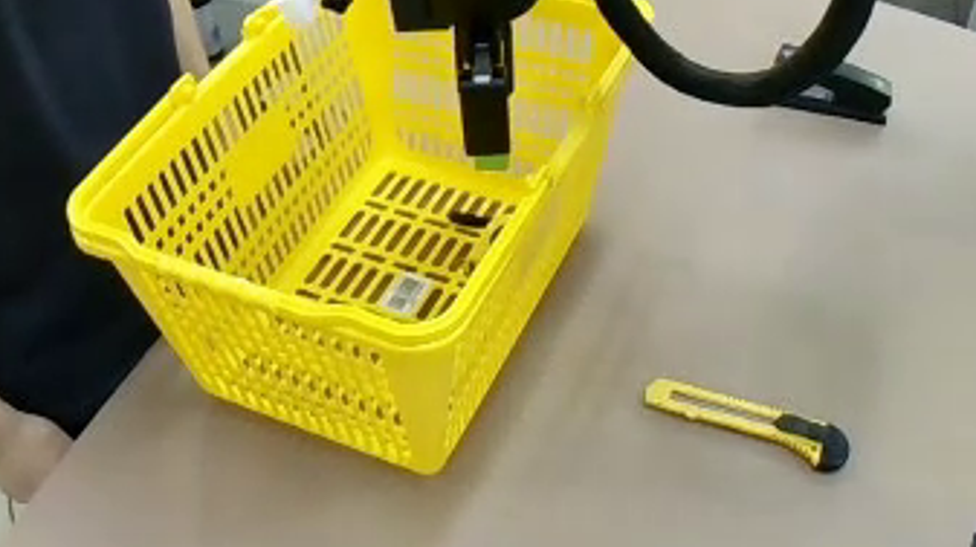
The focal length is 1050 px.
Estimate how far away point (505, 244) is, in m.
0.560
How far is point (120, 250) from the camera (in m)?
0.544
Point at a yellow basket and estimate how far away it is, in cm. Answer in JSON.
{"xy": [441, 250], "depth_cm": 79.9}
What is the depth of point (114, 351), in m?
0.862
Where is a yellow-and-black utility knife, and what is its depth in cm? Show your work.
Position in the image: (809, 438)
Endpoints: (652, 382), (847, 456)
Size in the image = √((847 − 652)² + (456 − 382)²) = 209 px
Actual size ≈ 14.4 cm
Depth = focal length × actual size ÷ size in the image = 1050 × 14.4 ÷ 209 = 72.3 cm
